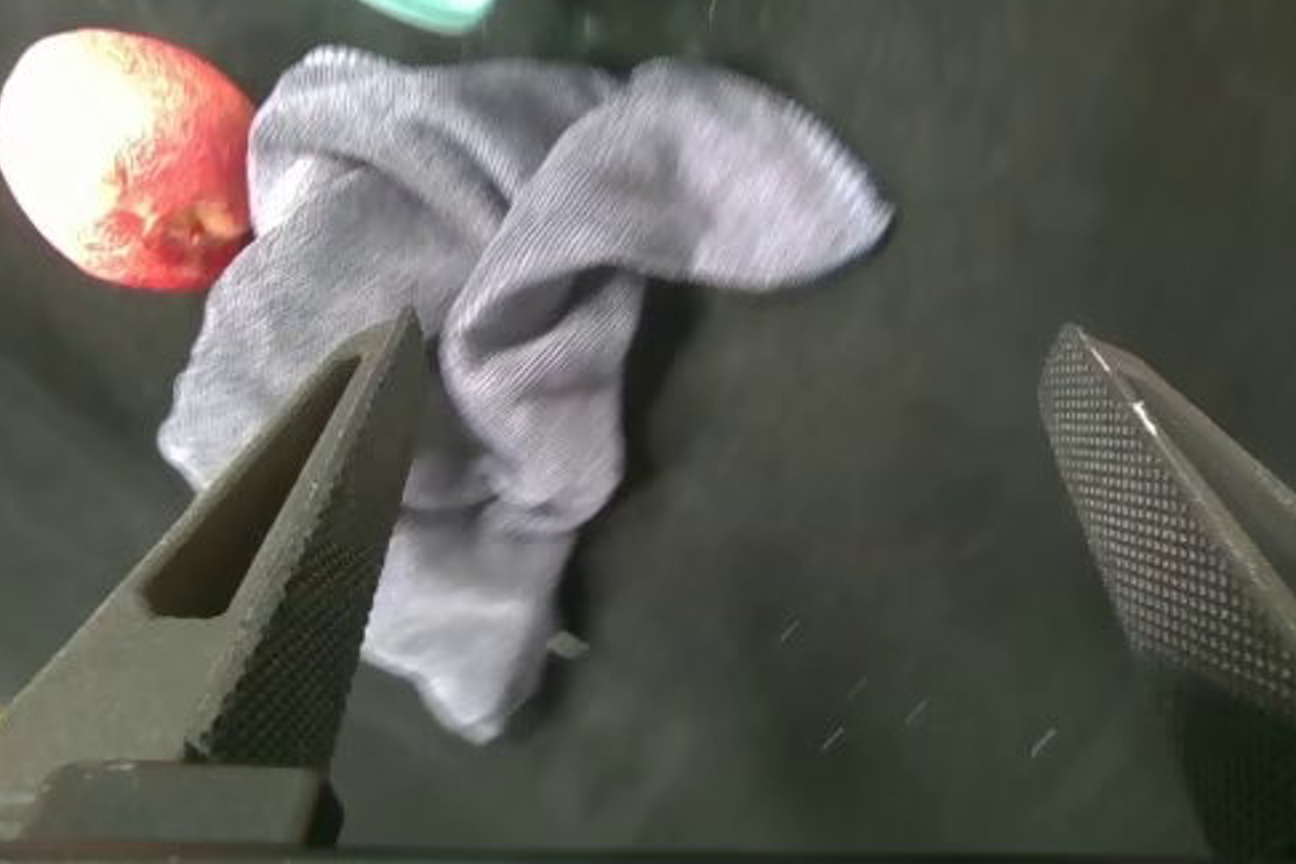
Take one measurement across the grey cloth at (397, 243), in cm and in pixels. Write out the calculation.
Physical size ≈ 12.3 cm
Opposite edges: (254, 133), (617, 413)
Apparent size = √((617 − 254)² + (413 − 133)²) = 458 px
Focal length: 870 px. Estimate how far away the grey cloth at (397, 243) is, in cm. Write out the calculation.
Depth = focal length × physical size ÷ apparent size = 870 × 12.3 ÷ 458 = 23.4 cm
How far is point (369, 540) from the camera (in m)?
0.105
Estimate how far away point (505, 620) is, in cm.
24.4
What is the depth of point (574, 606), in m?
0.266
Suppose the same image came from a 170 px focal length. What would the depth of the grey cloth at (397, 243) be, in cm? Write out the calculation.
Depth = focal length × physical size ÷ apparent size = 170 × 12.3 ÷ 458 = 4.6 cm
